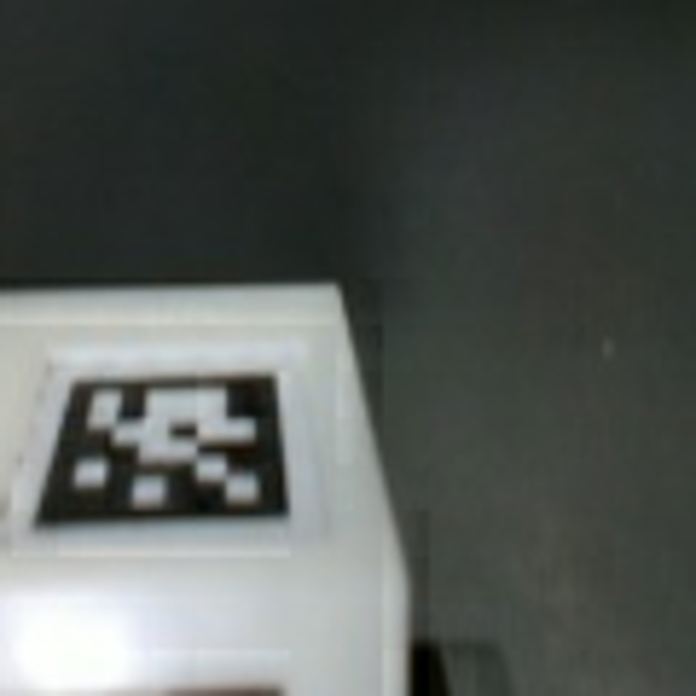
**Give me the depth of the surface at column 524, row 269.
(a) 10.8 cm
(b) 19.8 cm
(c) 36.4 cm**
(a)

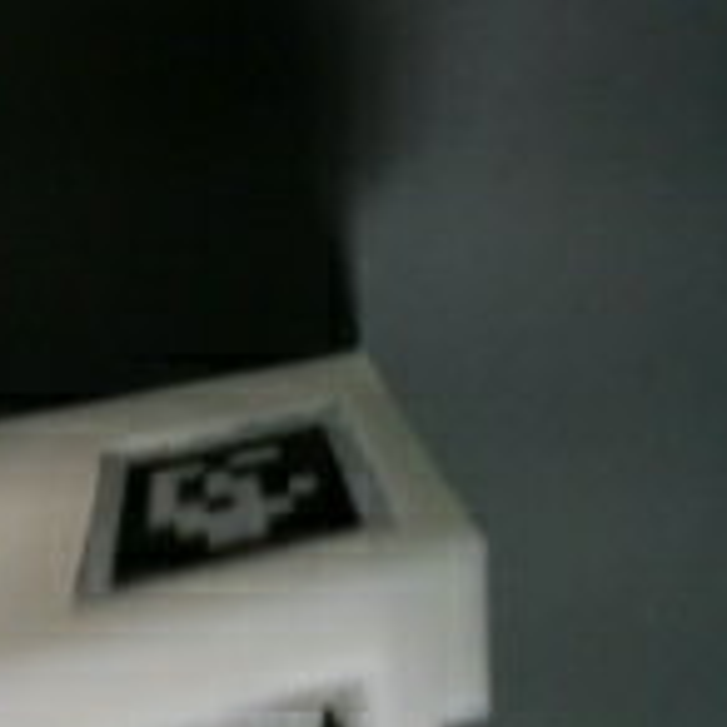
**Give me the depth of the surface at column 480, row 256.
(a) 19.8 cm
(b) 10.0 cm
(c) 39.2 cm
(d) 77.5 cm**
(b)

